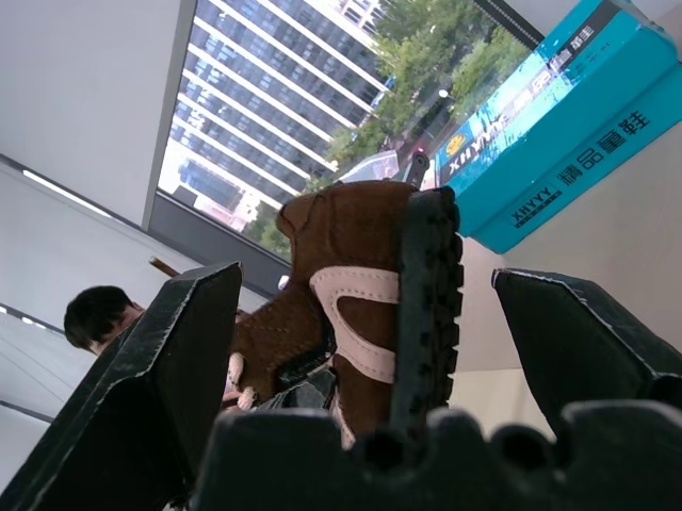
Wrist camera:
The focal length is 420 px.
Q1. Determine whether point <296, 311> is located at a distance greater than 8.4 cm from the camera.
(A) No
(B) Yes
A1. (B)

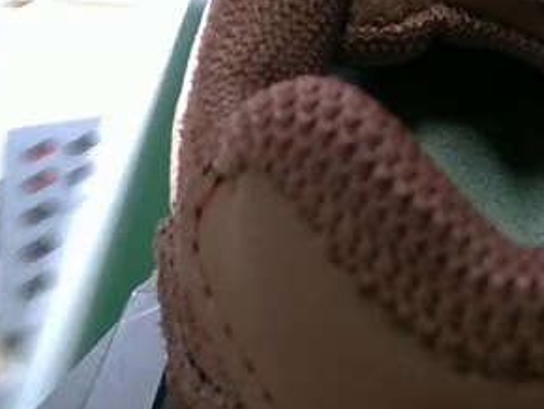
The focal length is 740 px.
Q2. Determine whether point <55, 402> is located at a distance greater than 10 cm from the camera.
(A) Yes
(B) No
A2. (B)

